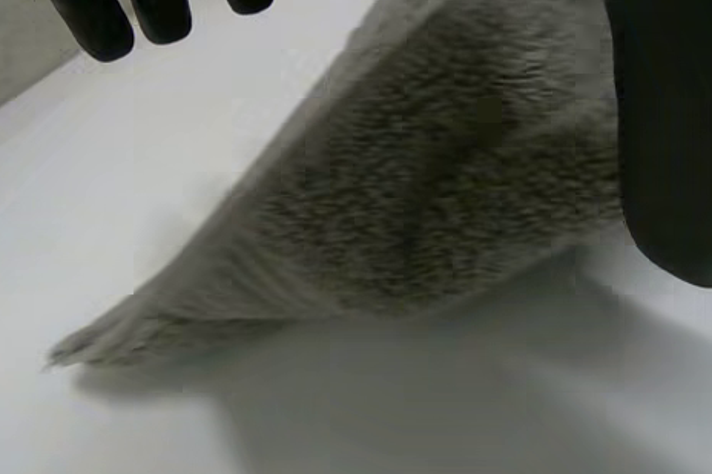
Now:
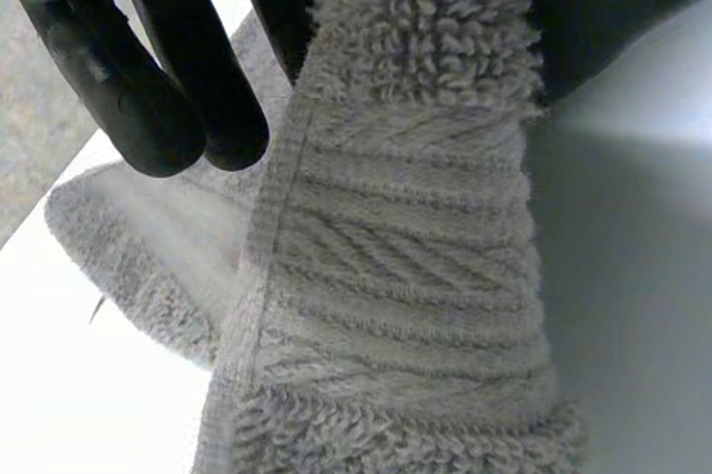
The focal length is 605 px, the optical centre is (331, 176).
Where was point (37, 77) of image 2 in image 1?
out of view
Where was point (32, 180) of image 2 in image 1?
out of view
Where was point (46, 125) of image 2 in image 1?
out of view
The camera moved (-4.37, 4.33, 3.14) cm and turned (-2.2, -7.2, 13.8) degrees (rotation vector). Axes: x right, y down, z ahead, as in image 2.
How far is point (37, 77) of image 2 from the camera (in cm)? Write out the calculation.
In image 1: out of view, so can't triangulate
Depth by eye ~ 58.9 cm
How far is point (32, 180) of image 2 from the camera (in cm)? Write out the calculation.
In image 1: out of view, so can't triangulate
Depth by eye ~ 60.4 cm
